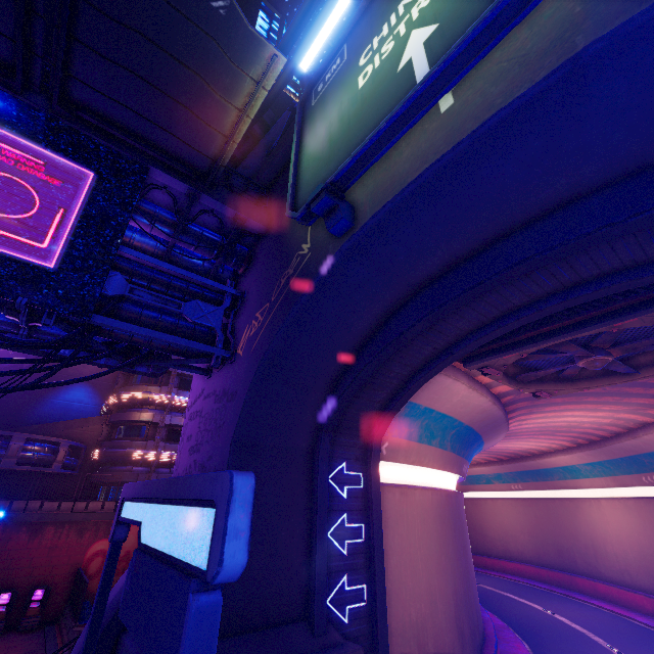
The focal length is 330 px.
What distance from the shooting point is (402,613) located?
1042cm

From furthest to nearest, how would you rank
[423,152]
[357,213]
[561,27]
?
[357,213] > [423,152] > [561,27]

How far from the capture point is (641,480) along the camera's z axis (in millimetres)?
24406

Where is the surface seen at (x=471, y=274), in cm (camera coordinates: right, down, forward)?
(319, -116, 720)

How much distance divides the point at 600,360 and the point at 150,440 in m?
30.0

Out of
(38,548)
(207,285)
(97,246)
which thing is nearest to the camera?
(97,246)

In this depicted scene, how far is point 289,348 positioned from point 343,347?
1580 mm

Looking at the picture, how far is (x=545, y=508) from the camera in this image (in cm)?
3469

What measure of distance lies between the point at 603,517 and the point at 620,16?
3804 centimetres

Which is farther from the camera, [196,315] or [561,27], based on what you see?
[196,315]

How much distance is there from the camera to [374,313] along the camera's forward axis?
8.65 metres

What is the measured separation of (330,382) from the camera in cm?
969

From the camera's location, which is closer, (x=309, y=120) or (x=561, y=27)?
(x=561, y=27)

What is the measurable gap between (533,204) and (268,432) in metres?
7.97

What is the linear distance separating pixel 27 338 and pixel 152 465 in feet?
72.3

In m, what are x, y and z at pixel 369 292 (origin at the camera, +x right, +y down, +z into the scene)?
(1.05, -0.84, 8.06)

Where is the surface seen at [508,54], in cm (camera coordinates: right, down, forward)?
(267, -401, 482)

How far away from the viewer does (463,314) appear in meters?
8.38

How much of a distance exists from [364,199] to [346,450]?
7469mm

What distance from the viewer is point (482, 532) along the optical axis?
41.5 m

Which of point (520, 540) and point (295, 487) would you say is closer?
point (295, 487)

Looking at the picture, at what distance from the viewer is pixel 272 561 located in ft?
25.8

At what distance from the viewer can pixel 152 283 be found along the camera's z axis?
9641 millimetres
